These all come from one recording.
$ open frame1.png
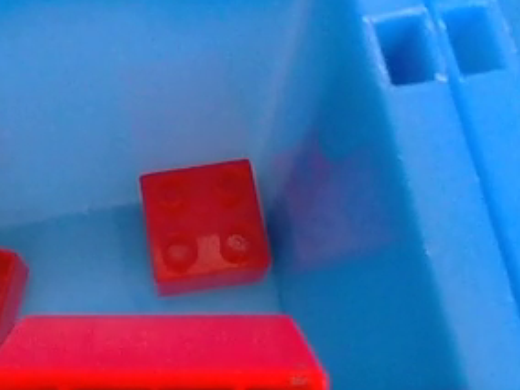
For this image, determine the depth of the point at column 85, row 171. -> approximately 18.7 cm
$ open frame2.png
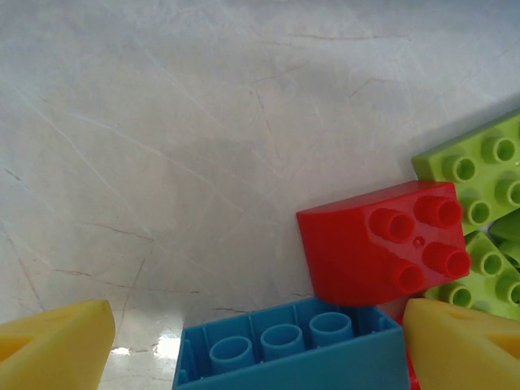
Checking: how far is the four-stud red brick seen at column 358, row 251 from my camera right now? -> approximately 9.7 cm
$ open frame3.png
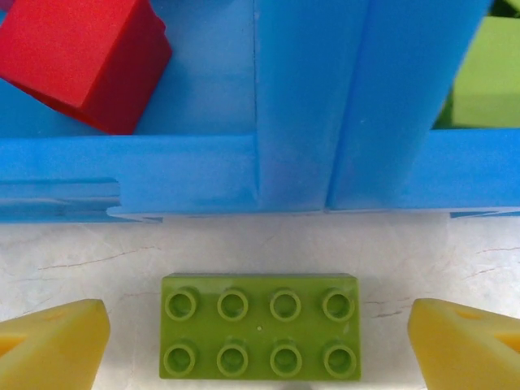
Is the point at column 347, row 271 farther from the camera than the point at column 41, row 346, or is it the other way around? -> the point at column 347, row 271
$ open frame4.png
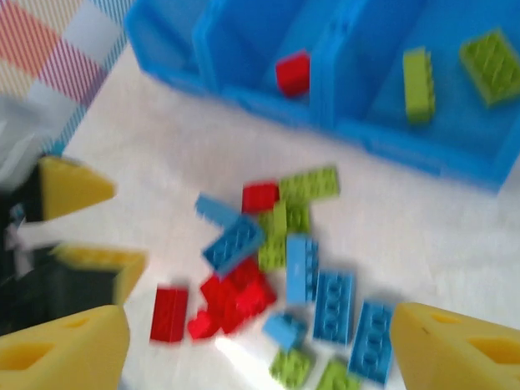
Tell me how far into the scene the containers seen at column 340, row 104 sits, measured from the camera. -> approximately 30.3 cm
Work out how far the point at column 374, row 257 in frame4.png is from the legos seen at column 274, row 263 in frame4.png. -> approximately 9.9 cm
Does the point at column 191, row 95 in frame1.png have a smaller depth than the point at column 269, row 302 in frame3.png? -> no
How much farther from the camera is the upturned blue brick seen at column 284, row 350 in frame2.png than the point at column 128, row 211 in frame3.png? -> 2.6 cm
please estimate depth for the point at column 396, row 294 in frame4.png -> approximately 29.5 cm
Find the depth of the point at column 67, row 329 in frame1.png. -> approximately 7.5 cm
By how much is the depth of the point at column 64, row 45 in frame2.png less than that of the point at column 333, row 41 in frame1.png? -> 3.4 cm
